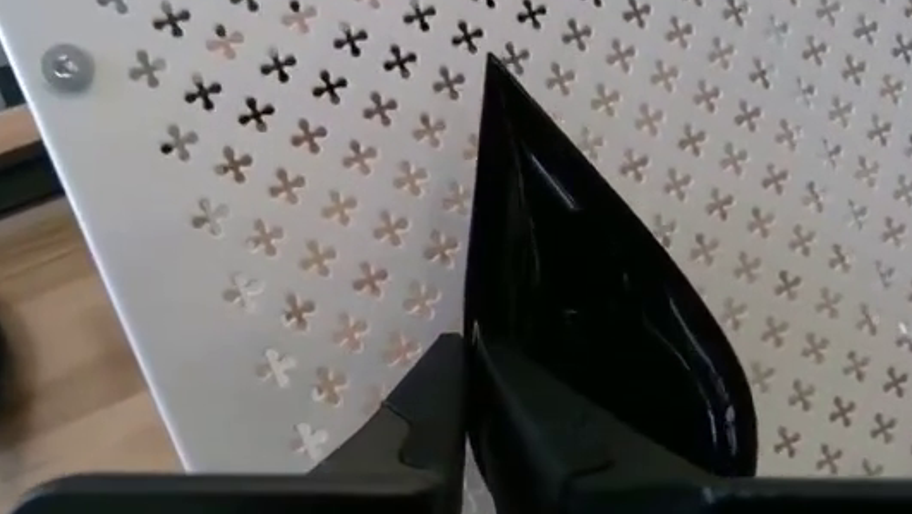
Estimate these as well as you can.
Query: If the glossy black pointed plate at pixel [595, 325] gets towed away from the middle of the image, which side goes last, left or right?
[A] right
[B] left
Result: B
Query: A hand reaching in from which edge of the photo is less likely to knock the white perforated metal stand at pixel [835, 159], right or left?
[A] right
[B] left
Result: B
